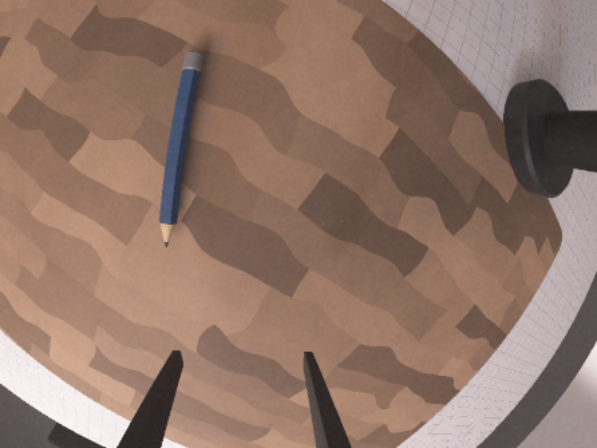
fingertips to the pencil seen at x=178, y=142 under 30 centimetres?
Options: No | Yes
Yes
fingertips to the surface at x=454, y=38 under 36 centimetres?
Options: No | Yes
Yes
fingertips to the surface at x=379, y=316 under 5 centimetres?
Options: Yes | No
No
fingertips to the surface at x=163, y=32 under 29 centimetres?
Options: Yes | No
Yes
